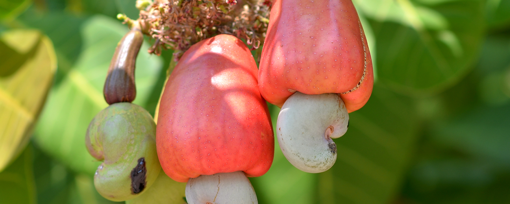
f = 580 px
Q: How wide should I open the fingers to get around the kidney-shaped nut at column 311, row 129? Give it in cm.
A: ~2.7 centimeters
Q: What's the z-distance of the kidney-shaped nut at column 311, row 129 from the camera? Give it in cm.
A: ~22.8 centimeters
